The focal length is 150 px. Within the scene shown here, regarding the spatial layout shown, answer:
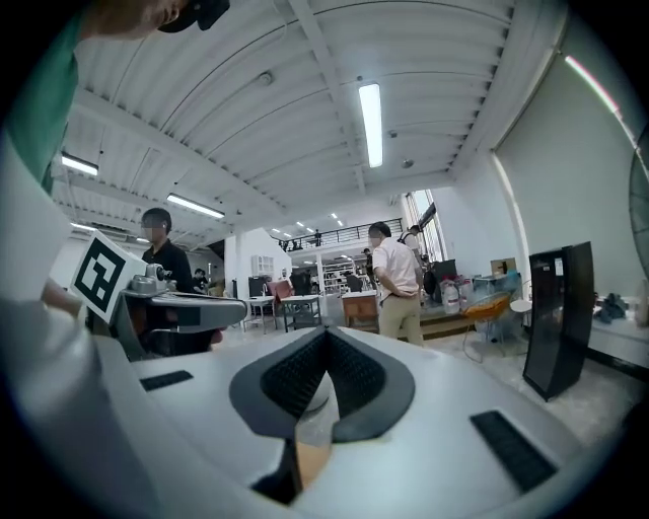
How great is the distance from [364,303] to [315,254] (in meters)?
3.442

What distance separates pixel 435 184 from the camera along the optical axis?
2722mm

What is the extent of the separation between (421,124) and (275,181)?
2599 millimetres

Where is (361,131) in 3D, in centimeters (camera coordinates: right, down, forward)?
(47.3, -163.0, 176.3)

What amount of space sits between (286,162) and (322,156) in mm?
596

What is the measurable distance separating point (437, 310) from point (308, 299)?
2.607m

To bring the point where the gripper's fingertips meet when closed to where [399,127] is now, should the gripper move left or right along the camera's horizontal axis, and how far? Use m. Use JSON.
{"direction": "right", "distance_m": 1.006}

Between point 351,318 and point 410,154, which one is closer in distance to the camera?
point 410,154

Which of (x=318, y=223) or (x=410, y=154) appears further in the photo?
(x=318, y=223)

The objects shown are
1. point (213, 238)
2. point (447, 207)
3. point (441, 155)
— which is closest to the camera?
point (441, 155)

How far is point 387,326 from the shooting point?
4.109 feet

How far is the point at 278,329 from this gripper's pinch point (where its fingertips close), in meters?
3.986

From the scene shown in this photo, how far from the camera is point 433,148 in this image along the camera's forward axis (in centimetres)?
202.6

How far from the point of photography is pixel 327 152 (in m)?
2.131

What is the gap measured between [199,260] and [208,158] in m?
5.228

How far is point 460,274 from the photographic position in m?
2.957

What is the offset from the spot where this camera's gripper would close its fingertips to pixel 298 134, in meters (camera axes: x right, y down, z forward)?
(-0.368, -1.588, 1.622)

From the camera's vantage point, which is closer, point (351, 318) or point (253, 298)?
point (351, 318)

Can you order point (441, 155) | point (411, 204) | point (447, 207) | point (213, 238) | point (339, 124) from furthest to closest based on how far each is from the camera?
1. point (411, 204)
2. point (213, 238)
3. point (447, 207)
4. point (441, 155)
5. point (339, 124)

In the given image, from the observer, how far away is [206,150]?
158.0 cm

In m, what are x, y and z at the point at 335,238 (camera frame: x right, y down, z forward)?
(0.308, -0.435, 5.717)

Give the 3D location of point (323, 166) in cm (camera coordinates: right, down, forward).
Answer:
(-5.1, -144.4, 245.8)

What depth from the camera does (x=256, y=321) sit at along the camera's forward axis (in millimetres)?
3427

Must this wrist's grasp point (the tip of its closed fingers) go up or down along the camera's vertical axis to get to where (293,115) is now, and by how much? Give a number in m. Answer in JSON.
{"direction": "up", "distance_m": 1.636}

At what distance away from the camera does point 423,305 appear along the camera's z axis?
9.590ft

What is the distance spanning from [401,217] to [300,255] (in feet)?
13.314

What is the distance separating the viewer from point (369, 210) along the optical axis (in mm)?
5628
